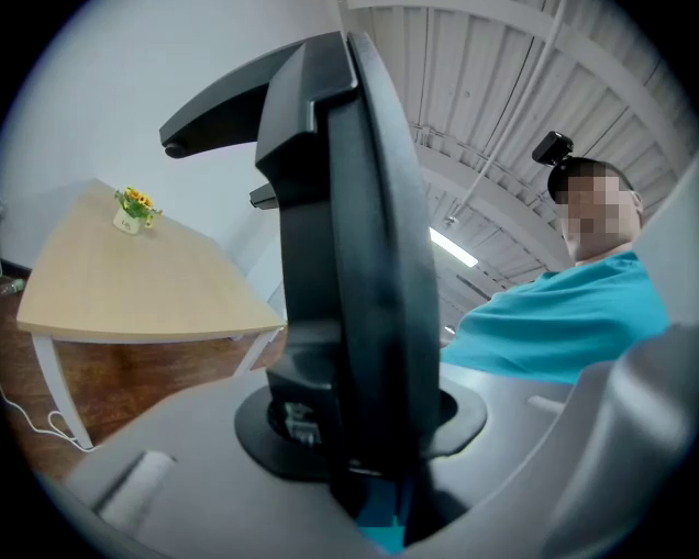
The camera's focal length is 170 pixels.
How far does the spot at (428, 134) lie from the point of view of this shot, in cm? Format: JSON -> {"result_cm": 127.5}
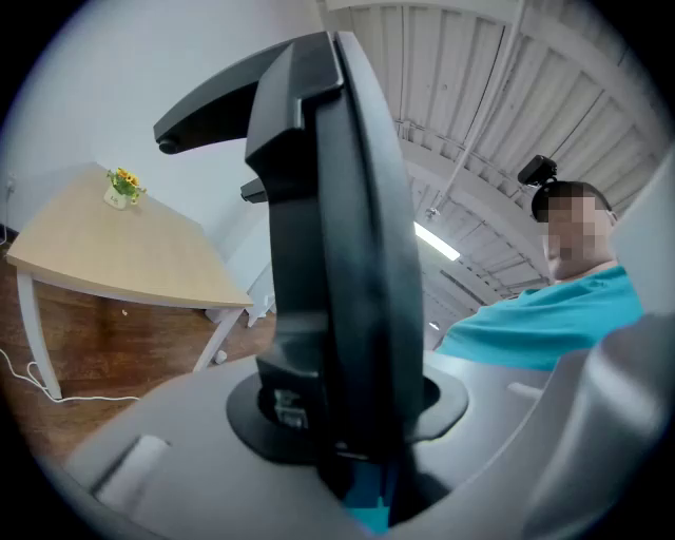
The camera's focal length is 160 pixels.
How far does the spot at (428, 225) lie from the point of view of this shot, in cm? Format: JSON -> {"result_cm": 249.1}
